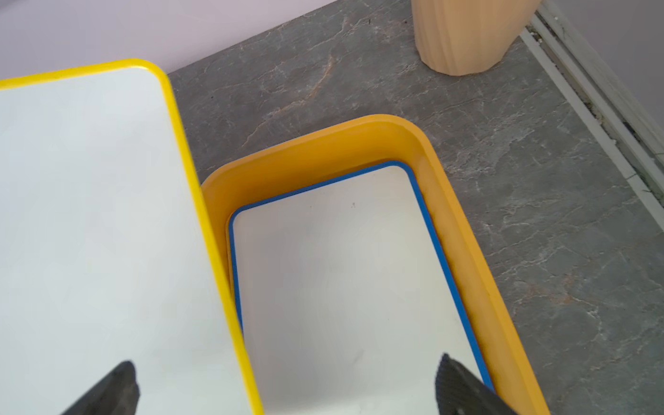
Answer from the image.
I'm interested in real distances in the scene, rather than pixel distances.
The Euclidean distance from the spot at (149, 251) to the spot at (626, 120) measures eighteen inches.
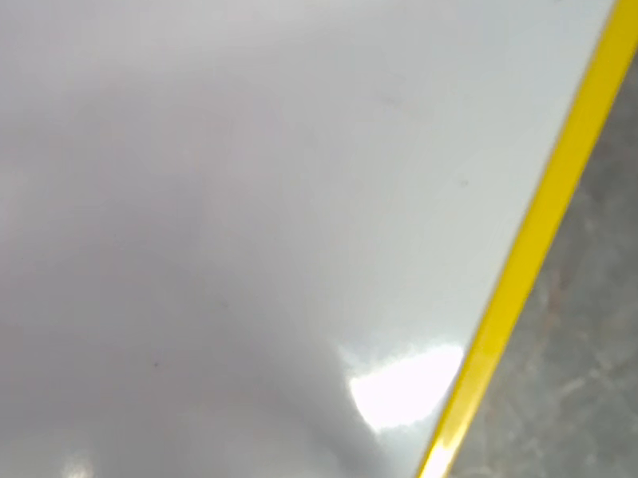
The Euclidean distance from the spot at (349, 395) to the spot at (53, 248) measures two inches.
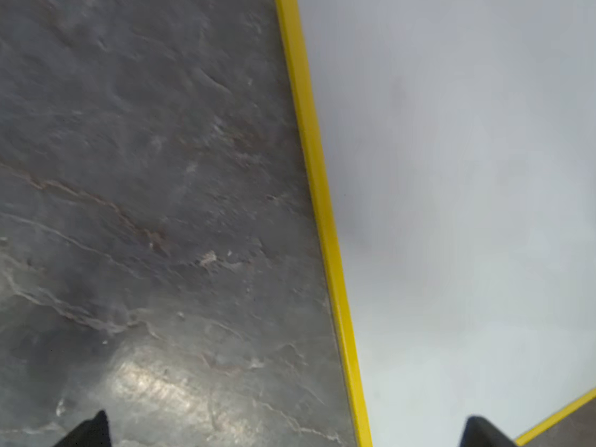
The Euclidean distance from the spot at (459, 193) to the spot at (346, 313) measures three inches.
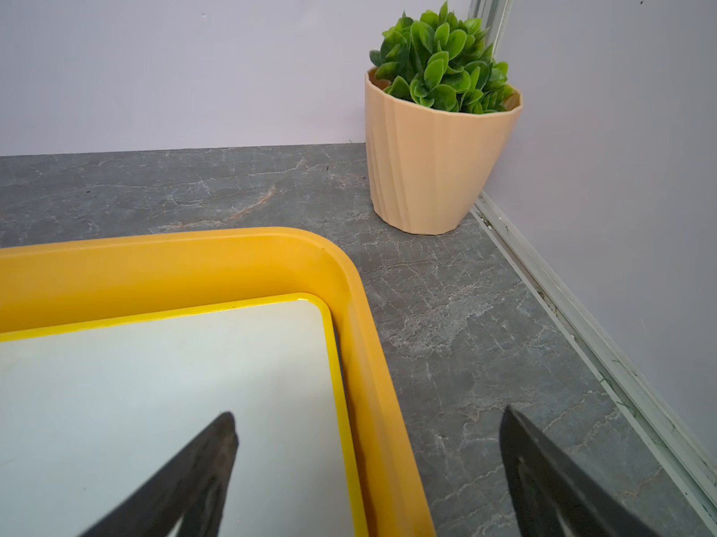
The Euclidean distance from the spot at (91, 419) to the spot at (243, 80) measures fourteen inches.
